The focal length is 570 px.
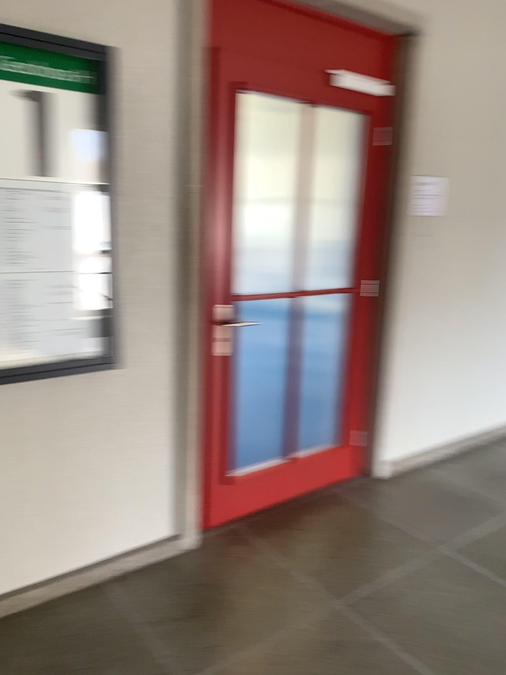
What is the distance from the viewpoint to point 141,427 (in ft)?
7.70

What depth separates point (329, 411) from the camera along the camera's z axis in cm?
314

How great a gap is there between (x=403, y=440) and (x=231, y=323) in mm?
1573

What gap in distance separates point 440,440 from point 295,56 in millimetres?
2510

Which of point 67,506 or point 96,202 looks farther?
point 67,506

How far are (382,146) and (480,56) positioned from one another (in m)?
0.79

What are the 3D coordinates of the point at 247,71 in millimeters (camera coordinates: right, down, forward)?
(-24, -1124, 2393)

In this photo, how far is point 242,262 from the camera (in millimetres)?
2577

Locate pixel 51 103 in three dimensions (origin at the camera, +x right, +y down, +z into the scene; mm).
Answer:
(-671, -777, 1882)

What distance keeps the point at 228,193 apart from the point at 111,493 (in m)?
1.35

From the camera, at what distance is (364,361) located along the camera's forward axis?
3189 mm

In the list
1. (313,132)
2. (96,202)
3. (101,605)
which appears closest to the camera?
(96,202)

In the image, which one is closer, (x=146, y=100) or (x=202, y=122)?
(x=146, y=100)

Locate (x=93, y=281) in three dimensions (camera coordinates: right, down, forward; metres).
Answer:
(-0.58, -0.21, 2.07)

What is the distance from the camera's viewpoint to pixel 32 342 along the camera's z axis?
1.99 meters

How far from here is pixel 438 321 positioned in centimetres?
346

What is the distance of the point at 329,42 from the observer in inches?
105

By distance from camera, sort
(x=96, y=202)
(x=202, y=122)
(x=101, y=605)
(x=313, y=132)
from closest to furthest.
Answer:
(x=96, y=202) < (x=101, y=605) < (x=202, y=122) < (x=313, y=132)

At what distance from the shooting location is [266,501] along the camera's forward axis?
115 inches

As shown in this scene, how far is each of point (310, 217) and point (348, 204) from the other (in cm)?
29

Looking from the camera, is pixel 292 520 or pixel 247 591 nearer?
pixel 247 591

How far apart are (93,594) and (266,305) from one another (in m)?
1.43

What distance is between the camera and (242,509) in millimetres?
2815
